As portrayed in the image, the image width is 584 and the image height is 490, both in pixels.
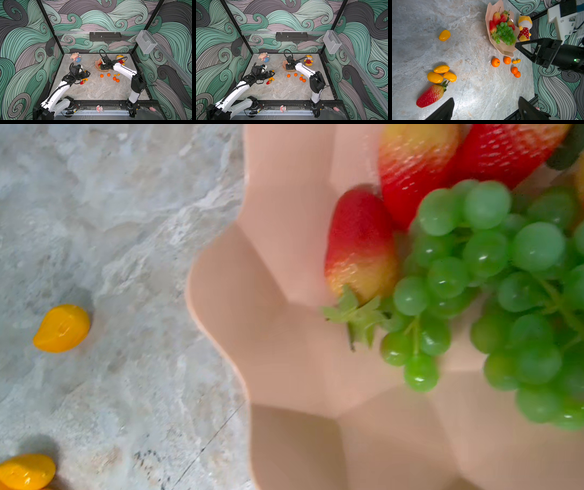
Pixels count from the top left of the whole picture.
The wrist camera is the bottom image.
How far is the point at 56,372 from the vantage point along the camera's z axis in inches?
10.69

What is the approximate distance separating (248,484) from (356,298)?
13.1cm

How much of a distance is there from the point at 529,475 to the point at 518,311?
0.238 ft

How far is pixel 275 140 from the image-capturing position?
193 mm

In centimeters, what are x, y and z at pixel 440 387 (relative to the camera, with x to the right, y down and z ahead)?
(8.3, 4.3, 19.8)

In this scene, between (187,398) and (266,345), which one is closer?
(266,345)

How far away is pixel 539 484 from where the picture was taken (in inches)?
6.14

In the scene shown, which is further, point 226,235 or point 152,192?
point 152,192

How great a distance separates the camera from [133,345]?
259mm

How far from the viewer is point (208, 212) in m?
0.260

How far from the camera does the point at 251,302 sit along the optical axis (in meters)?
0.194

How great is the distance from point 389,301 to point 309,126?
0.094 m

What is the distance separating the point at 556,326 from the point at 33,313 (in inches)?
13.37

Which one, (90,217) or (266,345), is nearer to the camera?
(266,345)

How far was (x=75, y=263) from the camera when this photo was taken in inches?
11.07

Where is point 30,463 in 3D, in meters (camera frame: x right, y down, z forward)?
(-0.179, 0.101, 0.245)

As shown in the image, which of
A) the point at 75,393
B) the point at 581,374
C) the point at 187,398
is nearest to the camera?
the point at 581,374

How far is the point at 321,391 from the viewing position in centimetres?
19.5

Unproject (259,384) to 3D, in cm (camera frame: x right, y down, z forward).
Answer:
(-1.6, 3.7, 18.3)

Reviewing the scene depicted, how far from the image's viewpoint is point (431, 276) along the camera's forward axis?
0.171m

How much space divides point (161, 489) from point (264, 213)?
0.182m

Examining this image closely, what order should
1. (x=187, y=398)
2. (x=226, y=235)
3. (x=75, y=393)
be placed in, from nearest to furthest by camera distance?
(x=226, y=235), (x=187, y=398), (x=75, y=393)

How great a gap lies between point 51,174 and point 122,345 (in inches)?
5.57
